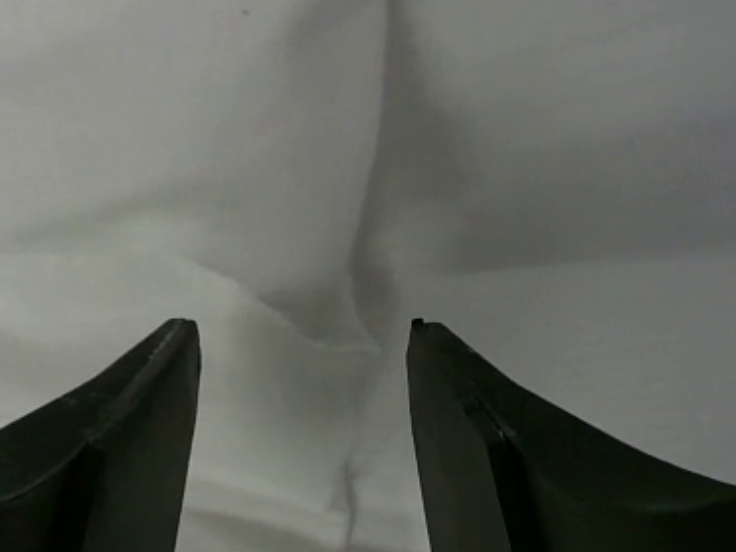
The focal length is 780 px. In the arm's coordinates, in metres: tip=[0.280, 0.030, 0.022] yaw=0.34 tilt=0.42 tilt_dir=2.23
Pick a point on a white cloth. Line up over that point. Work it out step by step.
White cloth: at (54, 64)
Going straight down, the gripper lands at: (313, 289)
Offset right in the image: about -0.050 m
Offset up in the image: about 0.047 m
Image right, in the arm's axes = (cos(yaw), sin(yaw)) = (cos(0.34), sin(0.34)) = (0.943, 0.333)
Image up, in the arm's axes = (-sin(yaw), cos(yaw)) = (-0.333, 0.943)
Move = offset right * image right + offset up * image up = -0.050 * (0.943, 0.333) + 0.047 * (-0.333, 0.943) = (-0.063, 0.028) m
Target = tip + move = (0.280, 0.030) + (-0.063, 0.028) = (0.217, 0.058) m
Length of the move = sqrt((-0.063)^2 + 0.028^2) = 0.069 m
Lined up already (within 0.02 m)? 0.069 >= 0.02, so no
